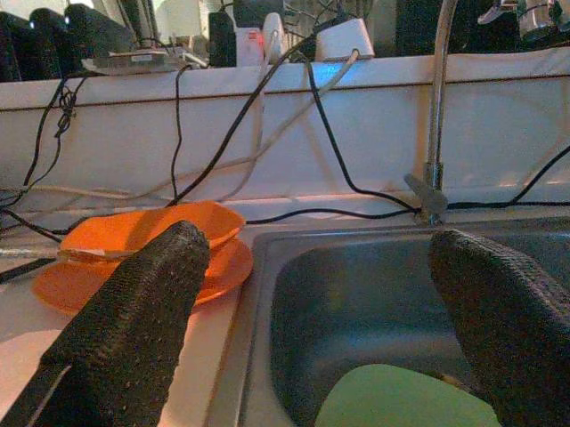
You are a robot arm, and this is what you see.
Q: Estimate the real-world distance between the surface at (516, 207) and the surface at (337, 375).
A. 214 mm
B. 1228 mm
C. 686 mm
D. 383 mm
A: D.
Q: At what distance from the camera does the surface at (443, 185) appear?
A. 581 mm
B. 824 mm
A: A.
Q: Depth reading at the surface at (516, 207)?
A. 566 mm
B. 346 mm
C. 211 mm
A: A.
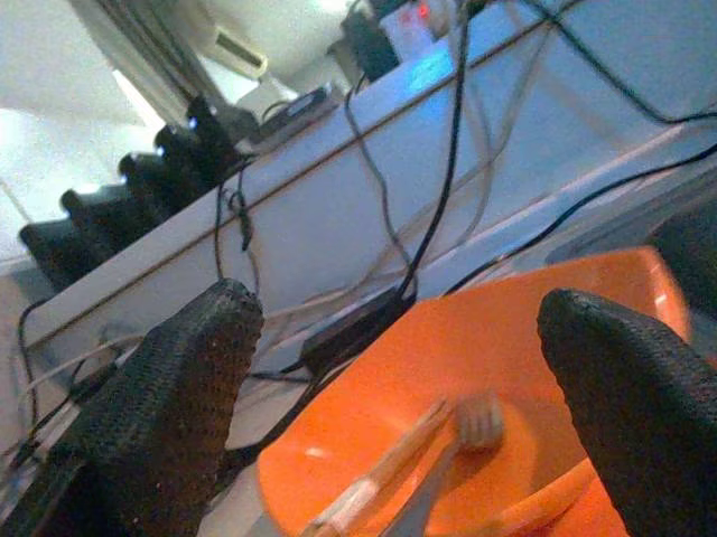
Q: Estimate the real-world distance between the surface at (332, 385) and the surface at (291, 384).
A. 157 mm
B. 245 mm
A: B.
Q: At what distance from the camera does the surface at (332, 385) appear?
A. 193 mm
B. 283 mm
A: B.
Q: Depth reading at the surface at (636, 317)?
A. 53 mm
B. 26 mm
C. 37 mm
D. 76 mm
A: D.
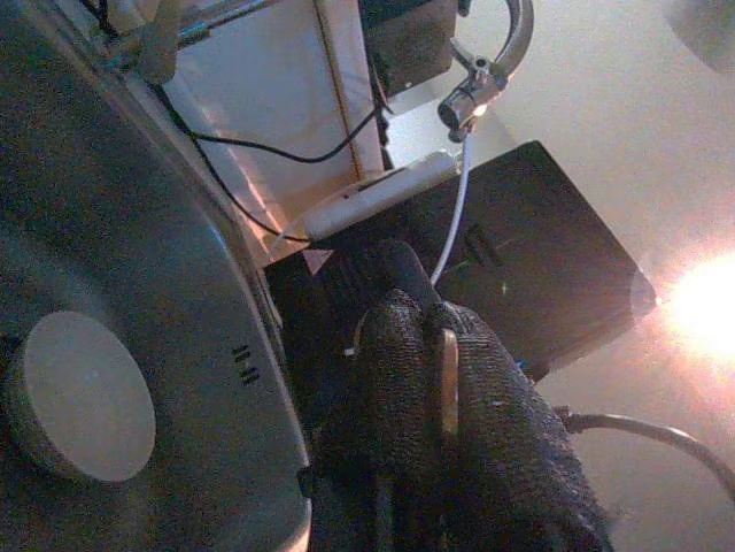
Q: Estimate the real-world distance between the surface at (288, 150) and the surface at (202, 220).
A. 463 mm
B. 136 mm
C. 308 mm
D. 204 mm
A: D.
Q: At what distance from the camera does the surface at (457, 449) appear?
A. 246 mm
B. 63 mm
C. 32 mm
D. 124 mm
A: B.
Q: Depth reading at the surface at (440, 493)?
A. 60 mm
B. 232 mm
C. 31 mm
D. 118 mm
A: A.
